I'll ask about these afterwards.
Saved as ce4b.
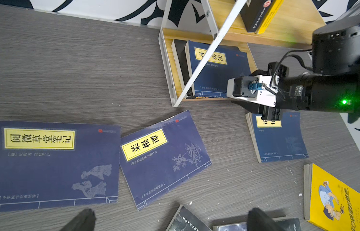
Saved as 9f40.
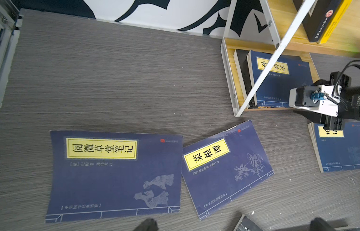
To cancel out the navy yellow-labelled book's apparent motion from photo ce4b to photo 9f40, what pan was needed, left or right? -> right
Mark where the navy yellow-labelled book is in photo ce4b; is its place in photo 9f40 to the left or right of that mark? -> right
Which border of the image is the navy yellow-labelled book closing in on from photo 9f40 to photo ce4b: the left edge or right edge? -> left edge
